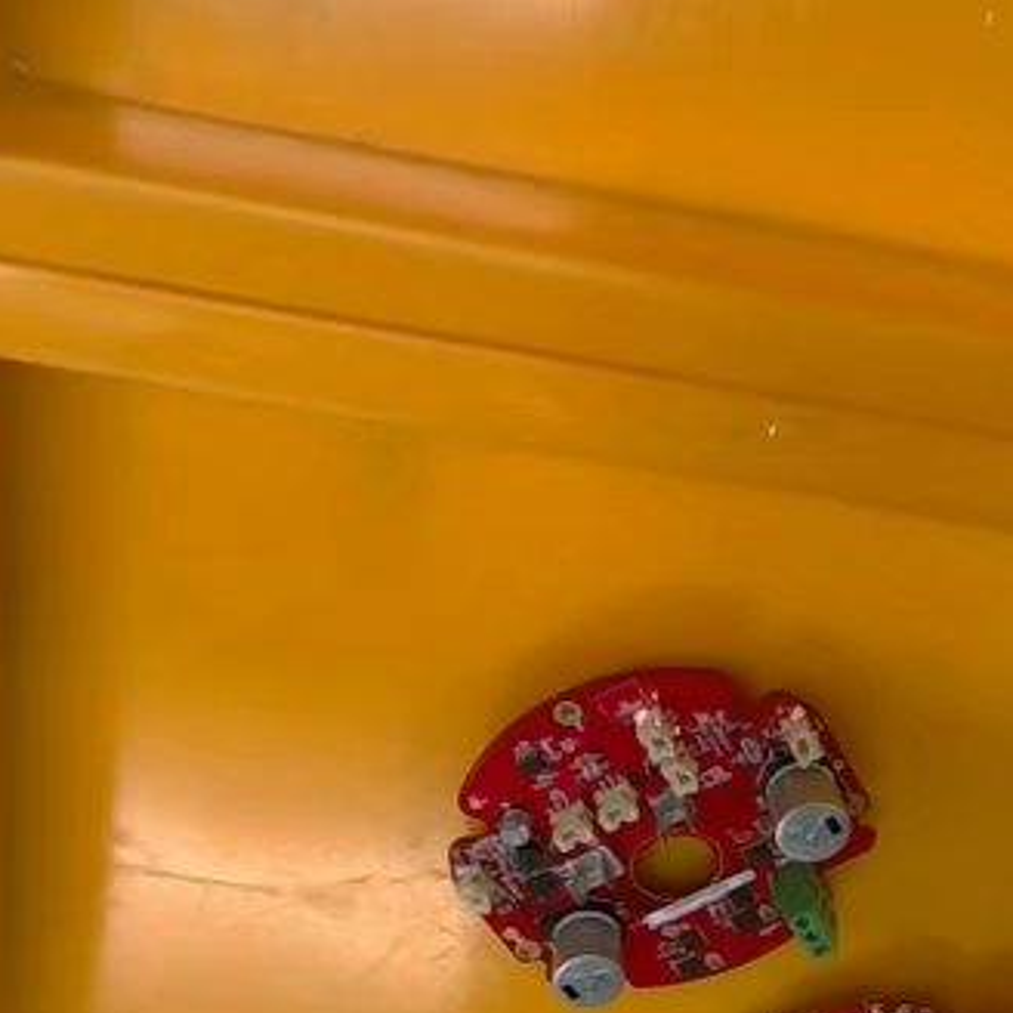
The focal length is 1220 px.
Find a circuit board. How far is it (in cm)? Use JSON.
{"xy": [582, 798], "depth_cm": 26.5}
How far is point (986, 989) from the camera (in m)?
0.299
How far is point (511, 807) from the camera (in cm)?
26.5
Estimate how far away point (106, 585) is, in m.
0.262
